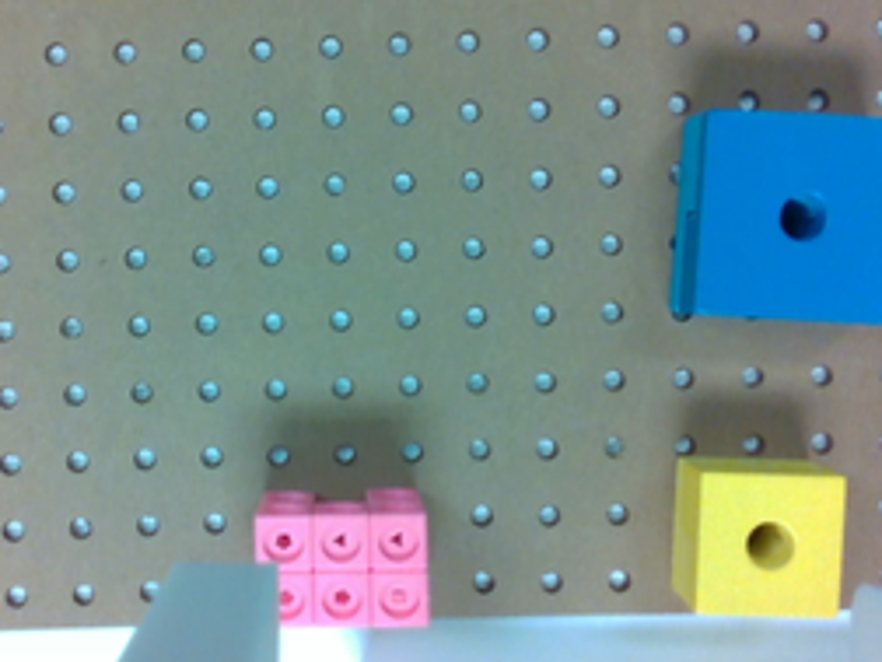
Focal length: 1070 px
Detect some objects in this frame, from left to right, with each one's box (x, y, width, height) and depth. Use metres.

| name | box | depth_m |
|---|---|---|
| pink toy block | [256, 490, 59, 81] | 0.363 |
| pink toy block | [280, 571, 35, 56] | 0.362 |
| pink toy block | [312, 571, 59, 56] | 0.364 |
| pink toy block | [312, 501, 56, 73] | 0.362 |
| pink toy block | [368, 487, 59, 84] | 0.362 |
| pink toy block | [371, 571, 59, 56] | 0.363 |
| yellow block | [672, 459, 175, 157] | 0.386 |

